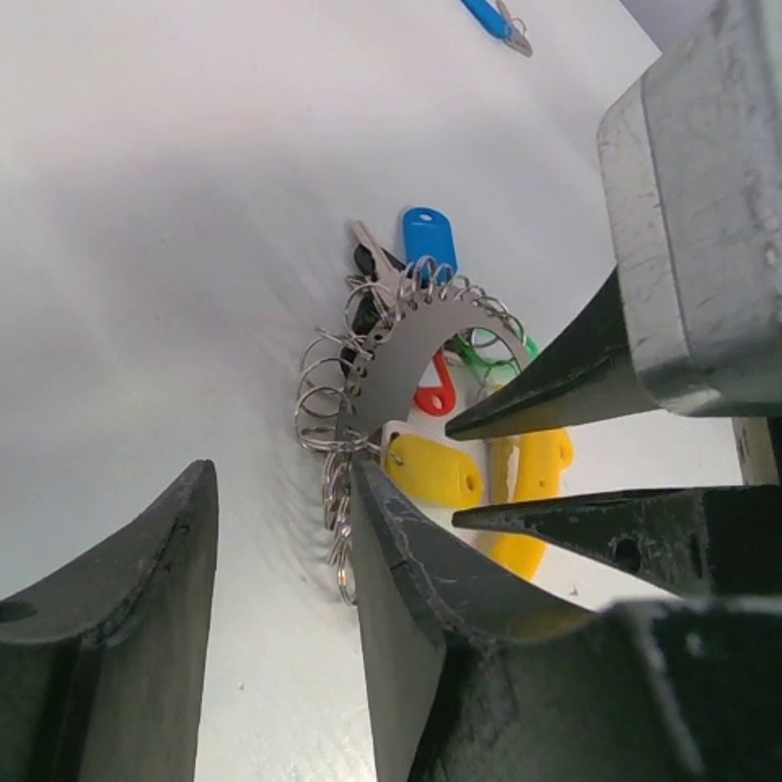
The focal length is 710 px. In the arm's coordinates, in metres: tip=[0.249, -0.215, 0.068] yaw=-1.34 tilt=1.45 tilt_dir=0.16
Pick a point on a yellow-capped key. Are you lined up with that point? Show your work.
Yellow-capped key: pixel (432, 471)
Spot straight below the gripper: (282, 478)
Offset right in the image ≈ 0.086 m
Offset up in the image ≈ 0.042 m
Image right, in the arm's axes = (cos(yaw), sin(yaw)) = (cos(-1.34), sin(-1.34)) = (0.229, -0.973)
Image up, in the arm's axes = (-sin(yaw), cos(yaw)) = (0.973, 0.229)
Move = offset right × image right + offset up × image up = 0.086 × (0.229, -0.973) + 0.042 × (0.973, 0.229) = (0.061, -0.074) m
Goal = tip + move = (0.249, -0.215) + (0.061, -0.074) = (0.310, -0.289) m
Distance to move = √(0.061² + (-0.074)²) = 0.096 m
Lined up (within 0.02 m)? 0.096 ≥ 0.02, so no
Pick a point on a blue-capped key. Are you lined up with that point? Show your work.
Blue-capped key: pixel (427, 237)
Spot straight below the gripper: (282, 478)
Offset right in the image ≈ 0.097 m
Offset up in the image ≈ 0.157 m
Image right, in the arm's axes = (cos(yaw), sin(yaw)) = (cos(-1.34), sin(-1.34)) = (0.229, -0.973)
Image up, in the arm's axes = (-sin(yaw), cos(yaw)) = (0.973, 0.229)
Move = offset right × image right + offset up × image up = 0.097 × (0.229, -0.973) + 0.157 × (0.973, 0.229) = (0.175, -0.058) m
Goal = tip + move = (0.249, -0.215) + (0.175, -0.058) = (0.424, -0.273) m
Distance to move = √(0.175² + (-0.058)²) = 0.184 m
Lined up (within 0.02 m)? 0.184 ≥ 0.02, so no
